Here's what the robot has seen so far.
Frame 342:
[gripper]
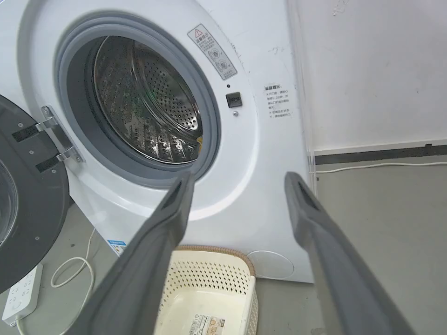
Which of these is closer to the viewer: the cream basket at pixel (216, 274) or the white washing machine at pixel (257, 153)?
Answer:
The white washing machine
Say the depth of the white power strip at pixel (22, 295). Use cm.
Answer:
74.8 centimeters
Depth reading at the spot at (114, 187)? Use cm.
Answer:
56.5 centimeters
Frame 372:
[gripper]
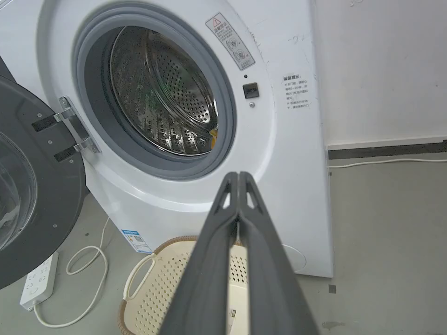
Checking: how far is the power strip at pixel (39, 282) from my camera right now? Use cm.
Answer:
77.9 centimeters
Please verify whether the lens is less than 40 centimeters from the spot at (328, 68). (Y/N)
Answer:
N
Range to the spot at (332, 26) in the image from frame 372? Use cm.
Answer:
66.4 centimeters
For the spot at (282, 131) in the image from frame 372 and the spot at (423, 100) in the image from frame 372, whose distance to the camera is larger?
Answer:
The spot at (423, 100) in the image from frame 372
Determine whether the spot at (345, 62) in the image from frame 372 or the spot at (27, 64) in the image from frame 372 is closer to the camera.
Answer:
The spot at (27, 64) in the image from frame 372
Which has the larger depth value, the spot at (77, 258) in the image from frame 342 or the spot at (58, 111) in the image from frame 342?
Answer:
The spot at (77, 258) in the image from frame 342
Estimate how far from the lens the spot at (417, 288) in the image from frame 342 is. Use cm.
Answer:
46.9 centimeters
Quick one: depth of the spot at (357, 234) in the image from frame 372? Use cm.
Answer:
61.7 centimeters
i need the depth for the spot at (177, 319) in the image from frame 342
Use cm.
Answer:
57.1 centimeters
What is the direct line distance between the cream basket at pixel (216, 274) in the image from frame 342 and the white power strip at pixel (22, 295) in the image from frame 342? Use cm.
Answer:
68.6 centimeters
